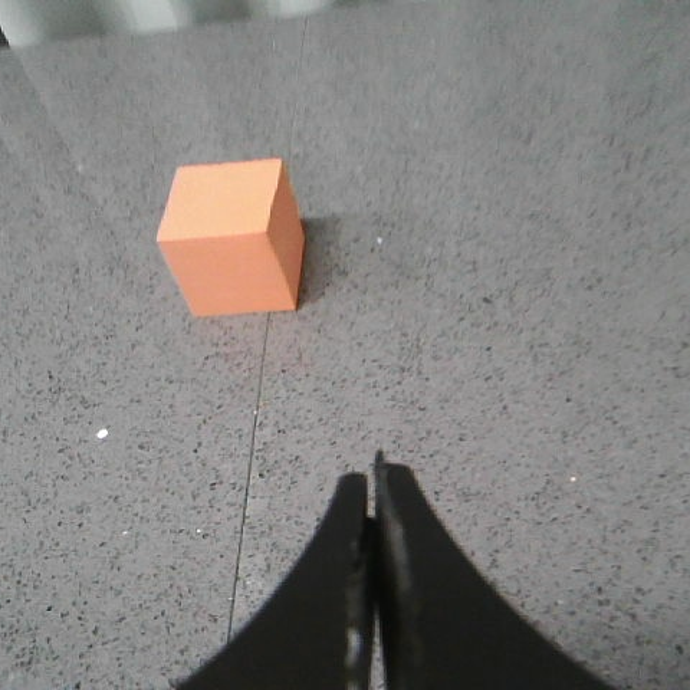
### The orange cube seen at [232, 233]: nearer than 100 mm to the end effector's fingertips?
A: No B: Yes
A: No

